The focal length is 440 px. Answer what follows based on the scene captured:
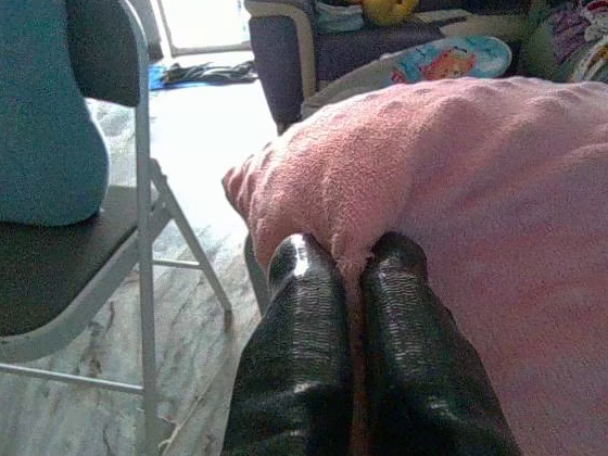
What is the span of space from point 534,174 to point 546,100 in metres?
0.028

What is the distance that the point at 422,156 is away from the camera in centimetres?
10.1

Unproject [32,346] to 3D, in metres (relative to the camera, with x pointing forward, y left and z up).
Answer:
(0.566, 0.345, -0.151)

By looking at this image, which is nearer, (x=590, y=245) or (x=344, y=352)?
(x=344, y=352)

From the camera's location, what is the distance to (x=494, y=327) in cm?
9.5

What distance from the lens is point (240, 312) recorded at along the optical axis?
3.608ft

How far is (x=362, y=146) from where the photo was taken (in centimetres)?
10.3

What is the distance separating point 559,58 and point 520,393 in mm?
1422

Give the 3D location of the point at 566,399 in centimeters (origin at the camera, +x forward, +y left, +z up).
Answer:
(8.4, -5.1, -3.3)

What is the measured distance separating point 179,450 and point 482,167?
0.911m

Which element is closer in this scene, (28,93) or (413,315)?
(413,315)

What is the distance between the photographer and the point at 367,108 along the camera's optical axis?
12.4cm

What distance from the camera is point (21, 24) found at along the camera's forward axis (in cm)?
62.2

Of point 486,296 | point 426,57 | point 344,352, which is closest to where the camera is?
point 344,352

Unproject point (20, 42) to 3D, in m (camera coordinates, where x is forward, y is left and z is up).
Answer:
(0.629, 0.395, 0.257)

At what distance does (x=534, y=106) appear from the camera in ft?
0.387

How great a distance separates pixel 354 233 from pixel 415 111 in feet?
0.145

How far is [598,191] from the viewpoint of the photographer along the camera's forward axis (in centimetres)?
10.4

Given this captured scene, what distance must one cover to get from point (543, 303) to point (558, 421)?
0.082 feet

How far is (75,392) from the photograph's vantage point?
96.5 centimetres

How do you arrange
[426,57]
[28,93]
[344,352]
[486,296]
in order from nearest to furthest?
[344,352] < [486,296] < [28,93] < [426,57]
